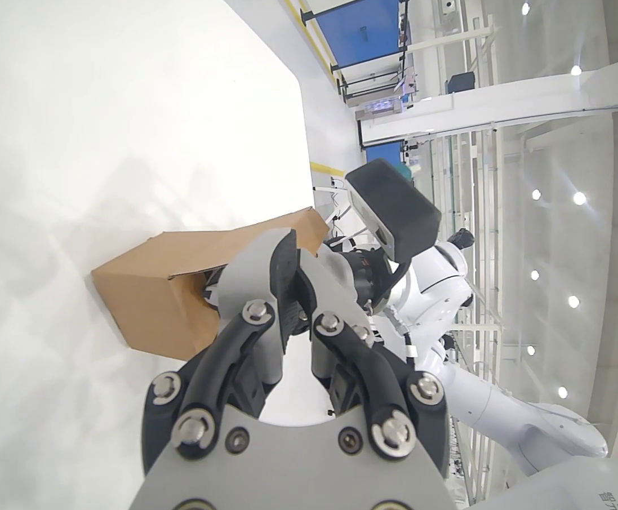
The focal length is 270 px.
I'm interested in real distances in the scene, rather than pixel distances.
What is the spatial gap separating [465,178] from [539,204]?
1.422 metres

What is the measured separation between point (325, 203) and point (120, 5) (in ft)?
10.190

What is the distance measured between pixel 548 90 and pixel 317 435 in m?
5.828

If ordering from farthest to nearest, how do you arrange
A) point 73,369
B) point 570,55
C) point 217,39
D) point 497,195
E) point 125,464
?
point 497,195 > point 570,55 > point 217,39 > point 125,464 > point 73,369

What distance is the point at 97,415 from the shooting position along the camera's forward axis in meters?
0.202

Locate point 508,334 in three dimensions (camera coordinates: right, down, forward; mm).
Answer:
(4311, 1722, 5859)

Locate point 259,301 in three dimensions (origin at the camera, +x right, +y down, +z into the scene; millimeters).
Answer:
(-16, 16, 90)

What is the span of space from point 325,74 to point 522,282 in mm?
5477

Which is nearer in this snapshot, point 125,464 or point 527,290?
point 125,464

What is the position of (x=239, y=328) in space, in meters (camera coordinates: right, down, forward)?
(-0.022, 0.023, 0.084)

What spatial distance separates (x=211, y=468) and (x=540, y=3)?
6.613 metres

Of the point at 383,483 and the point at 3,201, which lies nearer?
the point at 383,483

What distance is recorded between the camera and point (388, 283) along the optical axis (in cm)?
24.5

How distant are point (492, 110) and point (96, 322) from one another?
5.635 meters

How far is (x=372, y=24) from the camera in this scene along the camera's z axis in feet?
9.736

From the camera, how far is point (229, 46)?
0.399 meters

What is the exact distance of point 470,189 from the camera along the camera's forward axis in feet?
18.712

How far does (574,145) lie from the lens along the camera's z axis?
426.9 centimetres

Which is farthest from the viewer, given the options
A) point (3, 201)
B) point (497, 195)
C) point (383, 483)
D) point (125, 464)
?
point (497, 195)

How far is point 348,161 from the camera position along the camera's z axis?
485.5 cm

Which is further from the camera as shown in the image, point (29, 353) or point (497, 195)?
point (497, 195)

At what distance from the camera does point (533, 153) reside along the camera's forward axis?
5017 millimetres

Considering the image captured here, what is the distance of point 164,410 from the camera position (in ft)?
0.215
